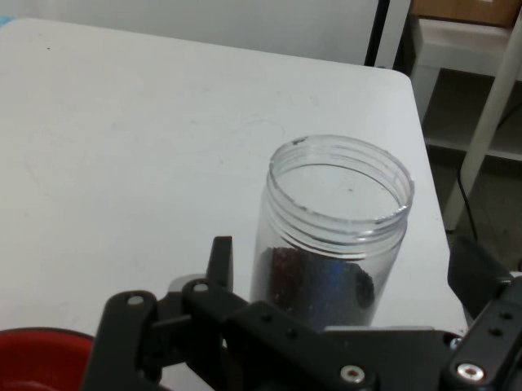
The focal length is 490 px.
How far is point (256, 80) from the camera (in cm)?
66.4
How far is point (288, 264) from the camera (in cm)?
20.3
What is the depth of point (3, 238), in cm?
40.2
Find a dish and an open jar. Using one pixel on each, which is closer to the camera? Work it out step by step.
Dish: at (37, 358), depth ≈ 26.6 cm
Open jar: at (334, 236), depth ≈ 18.6 cm
Comparison: 18.6 < 26.6
Answer: open jar
